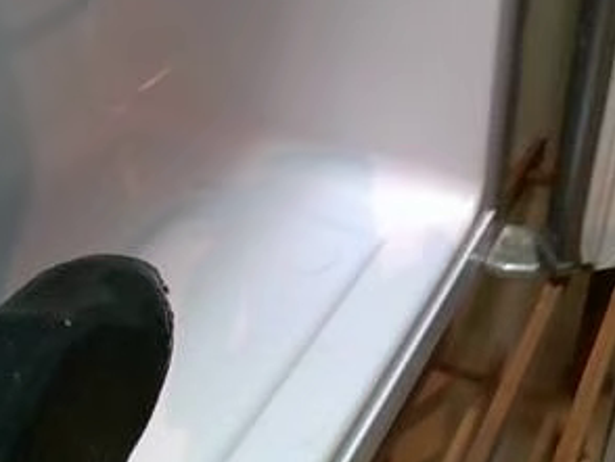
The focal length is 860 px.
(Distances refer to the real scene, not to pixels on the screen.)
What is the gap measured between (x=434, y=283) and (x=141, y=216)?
0.130 metres

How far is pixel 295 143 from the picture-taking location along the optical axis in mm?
395

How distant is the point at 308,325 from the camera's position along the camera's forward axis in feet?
1.048

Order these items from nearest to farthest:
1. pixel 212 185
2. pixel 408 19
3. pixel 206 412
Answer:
pixel 206 412 < pixel 408 19 < pixel 212 185

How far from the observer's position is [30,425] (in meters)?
0.066

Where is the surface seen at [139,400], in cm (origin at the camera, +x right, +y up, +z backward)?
(-1.8, -1.8, -9.1)

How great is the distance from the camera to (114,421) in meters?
0.083

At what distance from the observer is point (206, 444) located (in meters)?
0.280

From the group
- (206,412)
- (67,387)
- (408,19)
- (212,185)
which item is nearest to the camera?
(67,387)

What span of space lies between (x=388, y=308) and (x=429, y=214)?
57mm

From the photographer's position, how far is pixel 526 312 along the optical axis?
0.380 meters

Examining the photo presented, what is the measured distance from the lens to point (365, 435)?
283 millimetres

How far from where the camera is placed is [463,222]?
362 mm

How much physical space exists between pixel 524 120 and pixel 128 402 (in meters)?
0.290

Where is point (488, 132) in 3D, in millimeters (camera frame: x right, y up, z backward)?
(75, 41, -349)

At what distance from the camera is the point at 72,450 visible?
7.3 cm

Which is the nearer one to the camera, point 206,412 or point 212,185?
point 206,412

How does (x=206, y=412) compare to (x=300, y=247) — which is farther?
(x=300, y=247)

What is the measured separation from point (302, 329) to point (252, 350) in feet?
0.067

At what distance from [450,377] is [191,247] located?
0.396 feet

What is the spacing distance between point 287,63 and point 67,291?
30.3cm

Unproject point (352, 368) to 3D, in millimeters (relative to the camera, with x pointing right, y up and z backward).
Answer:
(16, -49, -302)

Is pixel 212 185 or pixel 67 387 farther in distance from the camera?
pixel 212 185
